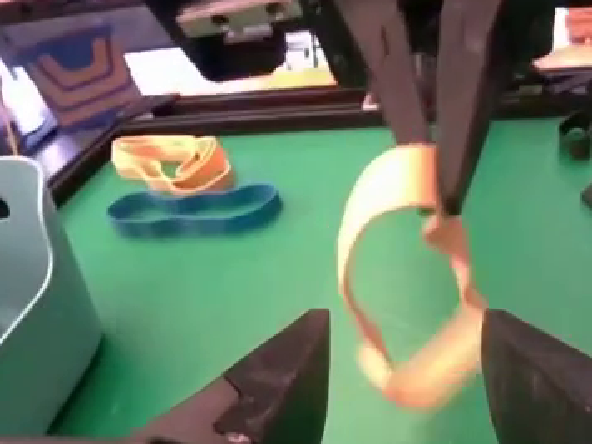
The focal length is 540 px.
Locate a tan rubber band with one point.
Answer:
(401, 295)

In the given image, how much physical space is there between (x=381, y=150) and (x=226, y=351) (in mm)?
241

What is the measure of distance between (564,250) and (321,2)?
251mm

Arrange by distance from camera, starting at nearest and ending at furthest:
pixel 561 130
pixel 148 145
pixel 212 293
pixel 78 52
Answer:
pixel 212 293 < pixel 561 130 < pixel 148 145 < pixel 78 52

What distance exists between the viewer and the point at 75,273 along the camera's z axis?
12.84 inches

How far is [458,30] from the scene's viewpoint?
0.132 m

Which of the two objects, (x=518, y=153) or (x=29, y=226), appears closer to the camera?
(x=29, y=226)

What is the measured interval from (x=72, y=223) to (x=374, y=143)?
10.97 inches

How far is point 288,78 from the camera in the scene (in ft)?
2.110

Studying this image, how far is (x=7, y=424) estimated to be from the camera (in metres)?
0.275

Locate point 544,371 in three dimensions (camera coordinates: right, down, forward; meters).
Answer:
(0.036, 0.022, 0.073)

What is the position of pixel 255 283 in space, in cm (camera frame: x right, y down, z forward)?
(-2.7, 4.3, 37.6)

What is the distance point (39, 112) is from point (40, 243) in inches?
120.01

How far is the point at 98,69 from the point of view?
283.3 cm

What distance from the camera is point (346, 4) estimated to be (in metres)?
0.148

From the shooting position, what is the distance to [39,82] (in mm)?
2829

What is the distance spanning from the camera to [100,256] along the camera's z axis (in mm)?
447

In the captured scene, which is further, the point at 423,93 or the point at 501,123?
the point at 501,123
